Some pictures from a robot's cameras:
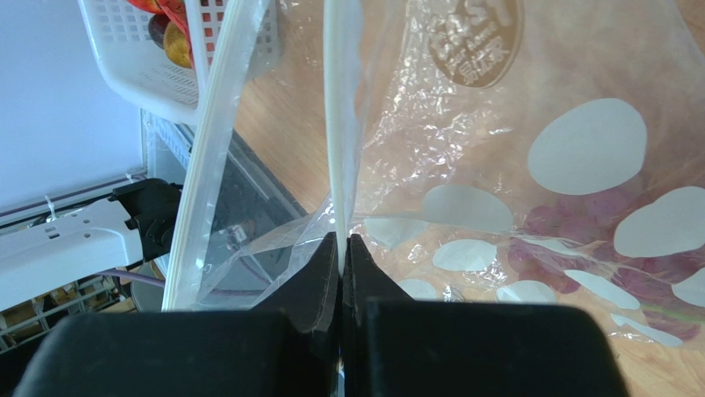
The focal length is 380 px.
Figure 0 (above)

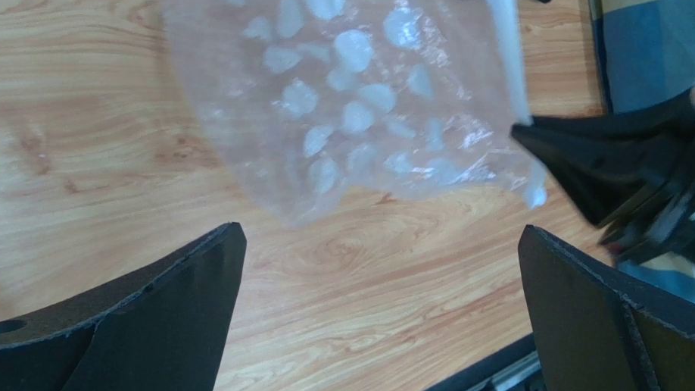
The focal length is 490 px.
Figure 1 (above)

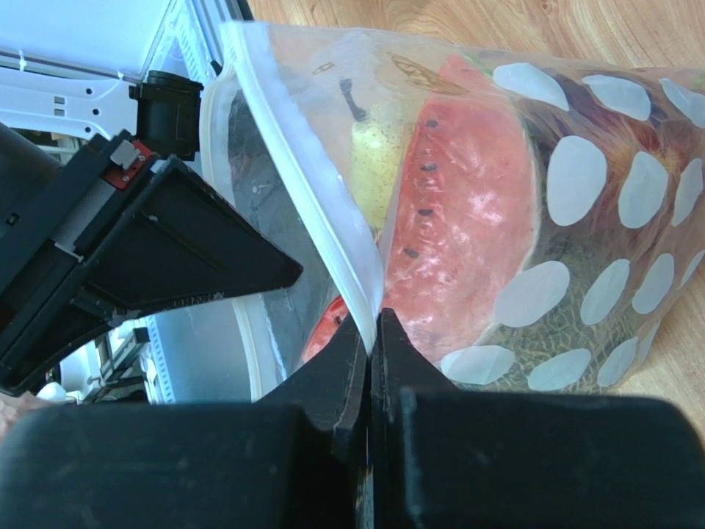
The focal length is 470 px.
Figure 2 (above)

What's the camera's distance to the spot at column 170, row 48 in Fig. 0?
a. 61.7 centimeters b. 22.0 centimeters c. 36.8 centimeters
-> c. 36.8 centimeters
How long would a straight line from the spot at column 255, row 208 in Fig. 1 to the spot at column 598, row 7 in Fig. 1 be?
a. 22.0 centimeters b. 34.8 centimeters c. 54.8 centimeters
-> c. 54.8 centimeters
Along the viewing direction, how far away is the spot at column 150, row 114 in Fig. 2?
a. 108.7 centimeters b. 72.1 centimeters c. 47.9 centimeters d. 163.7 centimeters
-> c. 47.9 centimeters
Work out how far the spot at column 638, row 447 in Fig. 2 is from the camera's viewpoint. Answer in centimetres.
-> 3.1 centimeters
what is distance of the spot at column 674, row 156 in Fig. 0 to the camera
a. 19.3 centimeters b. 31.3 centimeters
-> a. 19.3 centimeters
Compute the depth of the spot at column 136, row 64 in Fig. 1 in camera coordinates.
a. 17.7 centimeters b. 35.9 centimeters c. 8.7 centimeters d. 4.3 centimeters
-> b. 35.9 centimeters
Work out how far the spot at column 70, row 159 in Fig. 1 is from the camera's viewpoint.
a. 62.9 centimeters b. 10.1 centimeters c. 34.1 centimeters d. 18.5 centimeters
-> c. 34.1 centimeters
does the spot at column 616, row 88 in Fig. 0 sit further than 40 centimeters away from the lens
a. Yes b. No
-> b. No
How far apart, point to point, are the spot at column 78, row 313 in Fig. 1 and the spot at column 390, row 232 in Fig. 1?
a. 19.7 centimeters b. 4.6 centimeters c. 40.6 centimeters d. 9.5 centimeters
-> c. 40.6 centimeters
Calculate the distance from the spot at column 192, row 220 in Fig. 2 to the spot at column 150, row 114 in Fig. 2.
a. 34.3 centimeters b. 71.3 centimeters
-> a. 34.3 centimeters
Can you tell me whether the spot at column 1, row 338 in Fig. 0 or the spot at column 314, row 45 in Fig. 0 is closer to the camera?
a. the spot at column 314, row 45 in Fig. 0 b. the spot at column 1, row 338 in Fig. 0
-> a. the spot at column 314, row 45 in Fig. 0
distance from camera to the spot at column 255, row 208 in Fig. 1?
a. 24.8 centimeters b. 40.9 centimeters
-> b. 40.9 centimeters
